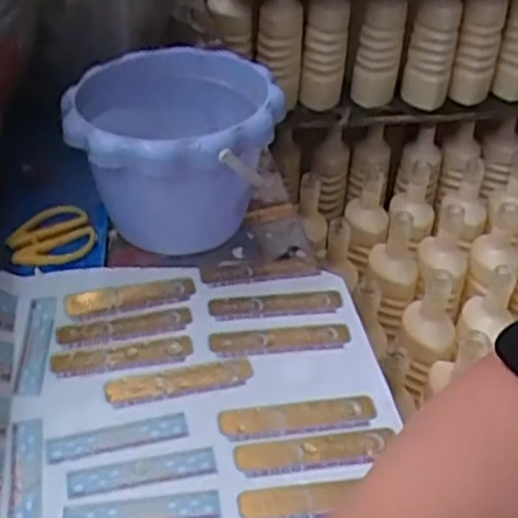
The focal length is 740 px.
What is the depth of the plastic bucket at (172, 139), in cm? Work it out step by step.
Opposite edges: (61, 115), (285, 115)
True size ≈ 17.3 cm
Size in the image = 285 − 61 = 224 px
Depth = focal length × true size ÷ size in the image = 740 × 17.3 ÷ 224 = 57.2 cm
